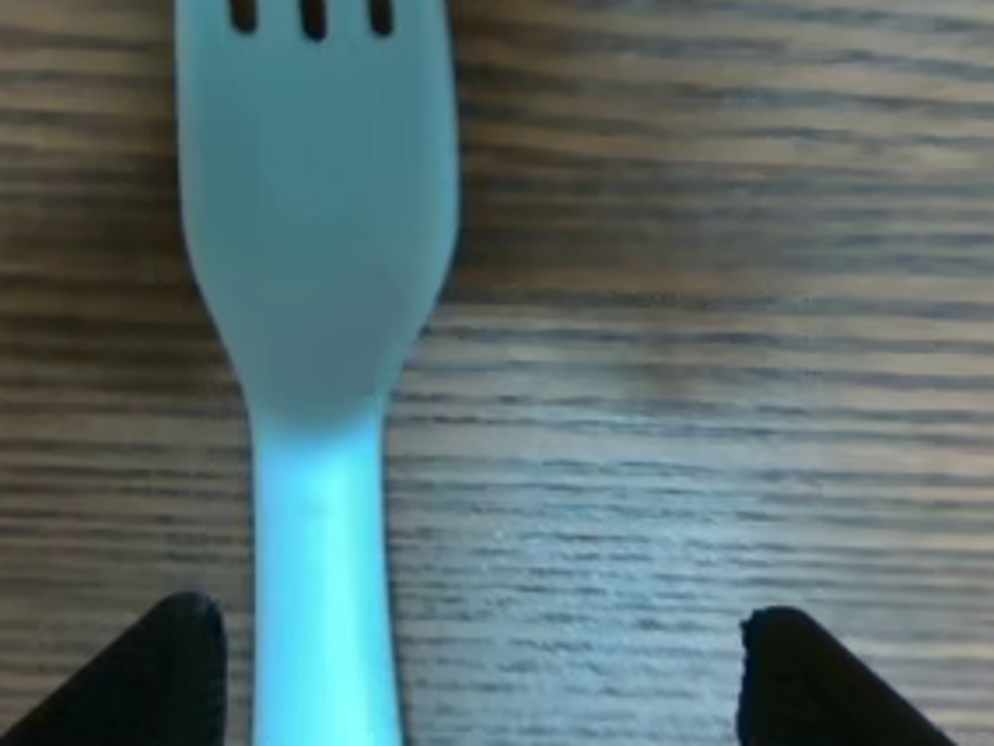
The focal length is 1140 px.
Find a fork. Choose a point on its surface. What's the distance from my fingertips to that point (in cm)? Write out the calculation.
Where the fingertips would meet: at (478, 648), depth ≈ 9.5 cm
Fork: at (313, 117), depth ≈ 10.4 cm
Forward = object depth − fingertip depth = 10.4 − 9.5 = 0.9 cm
Right of the fingertips ≈ -1.5 cm
Down from the fingertips ≈ -4.5 cm
Straight-line distance = √(forward² + right² + down²) = √(0.9² + (-1.5)² + (-4.5)²) = 4.8 cm
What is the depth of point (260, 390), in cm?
11.1
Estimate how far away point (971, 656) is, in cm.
12.5
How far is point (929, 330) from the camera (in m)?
0.113
